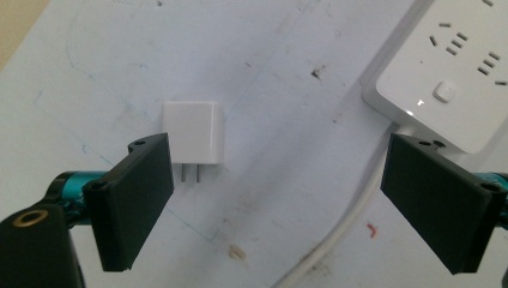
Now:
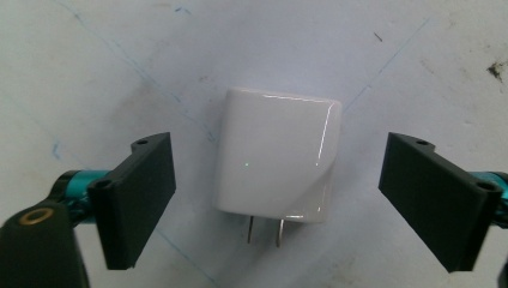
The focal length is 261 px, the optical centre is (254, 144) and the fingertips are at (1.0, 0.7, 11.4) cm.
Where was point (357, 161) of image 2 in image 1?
[243, 134]
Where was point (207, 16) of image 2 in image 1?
[156, 67]
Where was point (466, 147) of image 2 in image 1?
[306, 118]
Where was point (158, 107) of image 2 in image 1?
[135, 118]
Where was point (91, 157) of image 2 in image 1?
[103, 150]
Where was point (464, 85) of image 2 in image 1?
[299, 84]
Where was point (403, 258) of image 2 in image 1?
[278, 188]
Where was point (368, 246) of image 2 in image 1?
[257, 183]
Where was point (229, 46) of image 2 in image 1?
[169, 81]
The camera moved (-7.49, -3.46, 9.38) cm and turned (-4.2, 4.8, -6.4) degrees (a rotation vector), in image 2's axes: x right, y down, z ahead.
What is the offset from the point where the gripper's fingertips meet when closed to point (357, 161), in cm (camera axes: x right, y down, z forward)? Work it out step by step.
Match in image 1: (243, 134)
Lens distortion: small
Without the rotation = (243, 134) rotated by (4.2, -4.8, 6.4) degrees = (223, 112)
Disparity in x = 223 - 357 = -134 px
Pixels from centre = 223 - 254 = -31 px
Depth = (focal length × move right - pixels from centre × move ahead) / disparity = (261 × (-7.49) - (-31) × 9.38) / (-134) = (-1954.89 - (-290.78)) / (-134) = -1664.11 / (-134) = 12.4 cm
Right of the camera = (x - centre x) × depth / focal length = (357 - 254) × 12.4 / 261 = 4.9 cm
Down from the camera = (y - centre y) × depth / focal length = (161 - 144) × 12.4 / 261 = 0.8 cm
Offset = (right, down, depth) - fingertips = (4.9, 0.8, 12.4) - (1.0, 0.7, 11.4) = (3.9, 0.1, 1.0) cm
Would the fingertips close on that exact spot? maybe
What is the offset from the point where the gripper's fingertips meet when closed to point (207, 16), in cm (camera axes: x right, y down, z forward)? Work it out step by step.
Match in image 1: (156, 67)
Lens distortion: small
Without the rotation = (156, 67) rotated by (4.2, -4.8, 6.4) degrees = (138, 30)
Disparity in x = 138 - 207 = -69 px
Pixels from centre = 138 - 254 = -116 px
Depth = (focal length × move right - pixels from centre × move ahead) / disparity = (261 × (-7.49) - (-116) × 9.38) / (-69) = (-1954.89 - (-1088.08)) / (-69) = -866.81 / (-69) = 12.6 cm
Right of the camera = (x - centre x) × depth / focal length = (207 - 254) × 12.6 / 261 = -2.3 cm
Down from the camera = (y - centre y) × depth / focal length = (16 - 144) × 12.6 / 261 = -6.2 cm
Offset = (right, down, depth) - fingertips = (-2.3, -6.2, 12.6) - (1.0, 0.7, 11.4) = (-3.3, -6.9, 1.2) cm
Would the fingertips close on that exact spot? no
